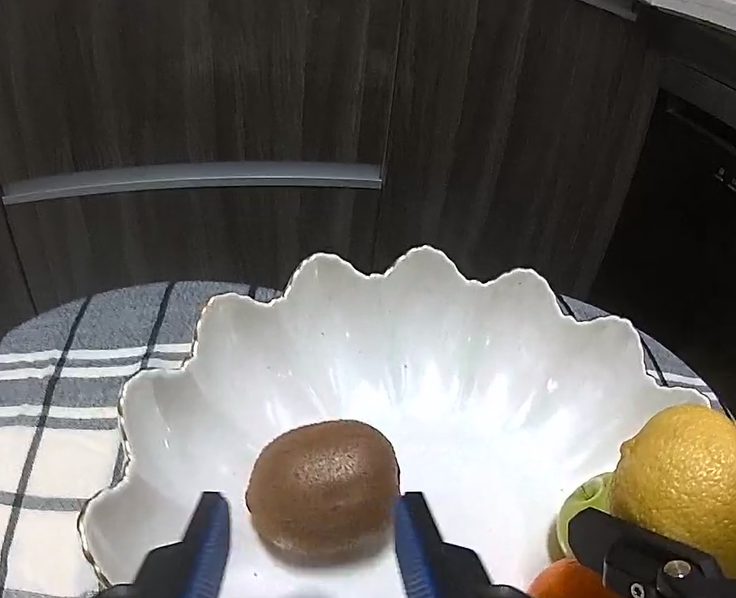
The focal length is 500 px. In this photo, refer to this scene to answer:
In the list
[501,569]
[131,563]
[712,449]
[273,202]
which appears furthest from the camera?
[273,202]

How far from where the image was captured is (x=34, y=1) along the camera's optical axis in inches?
18.04

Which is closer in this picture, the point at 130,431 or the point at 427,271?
the point at 130,431

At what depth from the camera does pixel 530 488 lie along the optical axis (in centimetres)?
23.9

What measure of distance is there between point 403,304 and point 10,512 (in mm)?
239

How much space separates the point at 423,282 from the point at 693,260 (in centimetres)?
52.4

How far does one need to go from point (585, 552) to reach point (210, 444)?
0.16 metres

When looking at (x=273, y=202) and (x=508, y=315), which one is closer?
(x=508, y=315)

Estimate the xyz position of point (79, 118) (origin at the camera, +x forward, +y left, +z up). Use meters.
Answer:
(0.579, 0.386, 0.268)

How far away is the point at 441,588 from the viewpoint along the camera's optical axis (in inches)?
3.16

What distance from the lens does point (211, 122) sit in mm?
628

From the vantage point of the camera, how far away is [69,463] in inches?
8.52

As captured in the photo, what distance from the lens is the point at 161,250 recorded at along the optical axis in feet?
2.37

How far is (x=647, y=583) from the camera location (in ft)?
0.29

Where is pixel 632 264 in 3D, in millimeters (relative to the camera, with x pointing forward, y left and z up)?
(725, -426, 70)

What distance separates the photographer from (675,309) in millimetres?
626

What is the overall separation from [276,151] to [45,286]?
1.476ft

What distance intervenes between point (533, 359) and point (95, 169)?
2.103 ft

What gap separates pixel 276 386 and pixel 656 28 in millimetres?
766

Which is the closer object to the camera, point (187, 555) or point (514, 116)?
point (187, 555)

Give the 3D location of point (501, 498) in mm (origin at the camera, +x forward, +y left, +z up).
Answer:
(232, -70, -98)

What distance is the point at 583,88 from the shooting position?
0.66 meters

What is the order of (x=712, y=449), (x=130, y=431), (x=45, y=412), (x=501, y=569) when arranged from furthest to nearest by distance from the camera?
1. (x=45, y=412)
2. (x=501, y=569)
3. (x=130, y=431)
4. (x=712, y=449)
